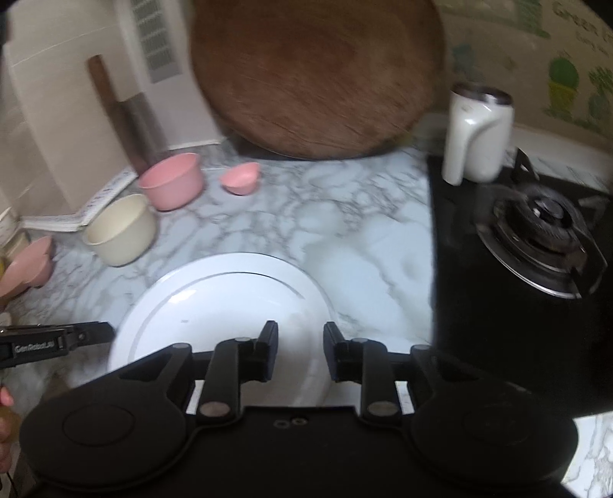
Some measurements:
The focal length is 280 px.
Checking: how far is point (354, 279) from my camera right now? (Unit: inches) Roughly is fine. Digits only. 11
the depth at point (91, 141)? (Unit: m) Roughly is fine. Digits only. 0.35
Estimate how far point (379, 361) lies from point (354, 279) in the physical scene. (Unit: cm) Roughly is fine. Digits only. 20
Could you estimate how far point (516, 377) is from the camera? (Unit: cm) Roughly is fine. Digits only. 17
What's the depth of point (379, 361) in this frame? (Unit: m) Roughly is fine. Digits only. 0.08
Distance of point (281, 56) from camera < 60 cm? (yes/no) yes
